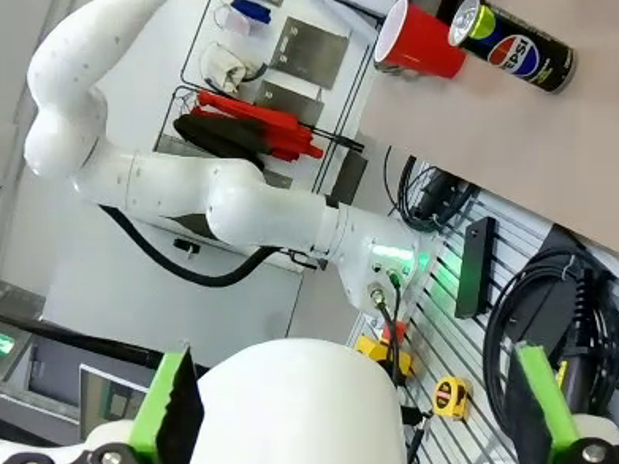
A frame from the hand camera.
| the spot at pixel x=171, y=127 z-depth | 4.70 m |
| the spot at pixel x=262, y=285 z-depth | 4.99 m |
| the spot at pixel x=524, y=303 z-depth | 0.68 m |
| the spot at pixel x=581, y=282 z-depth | 0.57 m |
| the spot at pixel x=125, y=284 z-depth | 4.83 m |
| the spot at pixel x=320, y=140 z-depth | 4.81 m |
